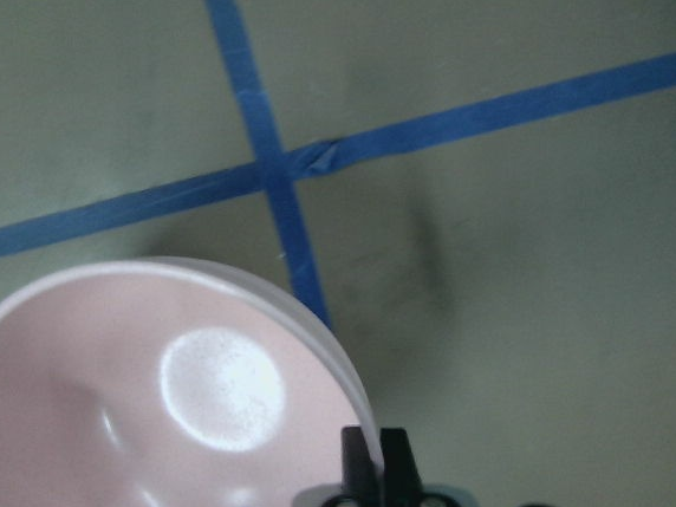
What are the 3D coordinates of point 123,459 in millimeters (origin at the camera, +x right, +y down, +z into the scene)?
(-81, 77, 203)

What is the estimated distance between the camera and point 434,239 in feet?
0.613

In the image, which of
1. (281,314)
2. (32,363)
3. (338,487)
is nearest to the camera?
(338,487)

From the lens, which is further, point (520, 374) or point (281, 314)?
point (520, 374)

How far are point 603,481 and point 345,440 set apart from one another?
11.6 centimetres

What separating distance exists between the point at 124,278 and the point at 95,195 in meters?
0.031

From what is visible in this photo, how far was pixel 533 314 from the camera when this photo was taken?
0.627 feet

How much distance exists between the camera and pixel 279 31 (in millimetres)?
174

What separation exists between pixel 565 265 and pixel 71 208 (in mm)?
170

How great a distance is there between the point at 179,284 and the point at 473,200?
0.334 feet

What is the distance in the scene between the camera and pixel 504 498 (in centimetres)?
20.7

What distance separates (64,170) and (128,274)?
4.3cm

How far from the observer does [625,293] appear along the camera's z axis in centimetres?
18.8

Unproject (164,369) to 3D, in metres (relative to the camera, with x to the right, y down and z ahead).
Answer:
(-0.065, 0.043, 0.203)

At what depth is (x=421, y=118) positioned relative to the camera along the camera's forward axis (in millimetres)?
178

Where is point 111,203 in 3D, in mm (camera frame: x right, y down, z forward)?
(-77, -17, 187)

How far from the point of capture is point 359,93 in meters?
0.177

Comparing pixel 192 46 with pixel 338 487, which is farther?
pixel 192 46

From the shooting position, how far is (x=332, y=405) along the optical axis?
0.190 m

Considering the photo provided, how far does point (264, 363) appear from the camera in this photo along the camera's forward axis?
19.9 cm

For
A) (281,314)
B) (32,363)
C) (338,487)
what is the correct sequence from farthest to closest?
(32,363)
(281,314)
(338,487)

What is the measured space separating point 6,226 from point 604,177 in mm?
204

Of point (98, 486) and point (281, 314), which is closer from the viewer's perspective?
point (281, 314)
